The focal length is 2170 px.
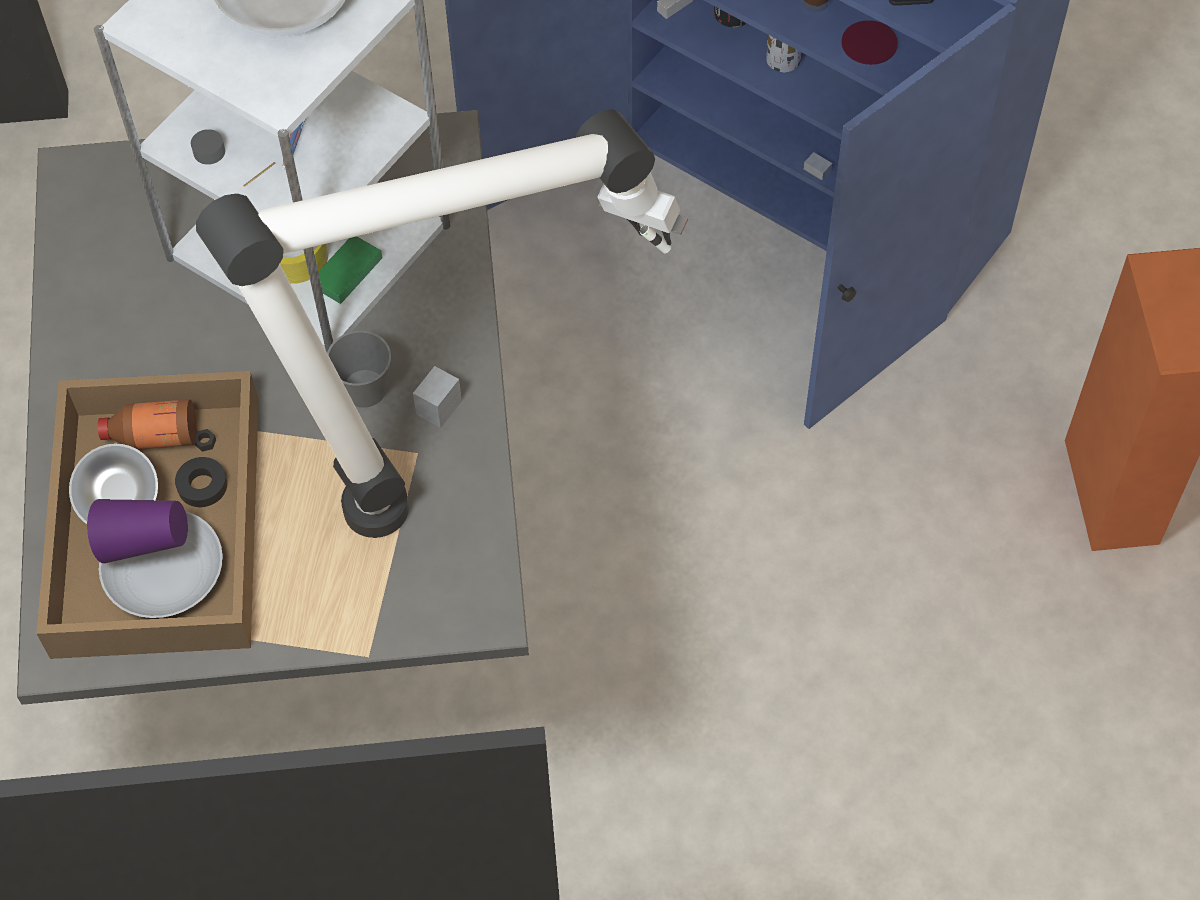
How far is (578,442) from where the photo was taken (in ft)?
13.104

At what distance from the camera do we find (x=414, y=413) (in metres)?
2.993

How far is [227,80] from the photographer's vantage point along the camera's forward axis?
8.740 ft

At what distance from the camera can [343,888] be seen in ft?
8.781

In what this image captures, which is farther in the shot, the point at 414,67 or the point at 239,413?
the point at 414,67

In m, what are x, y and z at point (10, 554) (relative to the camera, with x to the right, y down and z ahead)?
(-1.059, 0.188, 3.890)

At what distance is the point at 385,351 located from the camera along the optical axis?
296.7 centimetres

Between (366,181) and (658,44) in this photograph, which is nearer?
(366,181)

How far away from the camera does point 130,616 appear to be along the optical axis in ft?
9.308

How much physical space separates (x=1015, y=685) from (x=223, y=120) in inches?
66.70

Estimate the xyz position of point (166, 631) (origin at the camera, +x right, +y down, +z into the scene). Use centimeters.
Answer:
(-55.2, 23.1, 276.0)

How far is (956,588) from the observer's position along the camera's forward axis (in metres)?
3.832

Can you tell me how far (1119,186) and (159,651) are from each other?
7.563ft

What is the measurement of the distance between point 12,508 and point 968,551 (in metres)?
1.729

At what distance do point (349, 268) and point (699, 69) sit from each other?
1340 mm

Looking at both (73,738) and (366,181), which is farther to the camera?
(73,738)

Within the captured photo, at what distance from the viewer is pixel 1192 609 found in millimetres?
3805
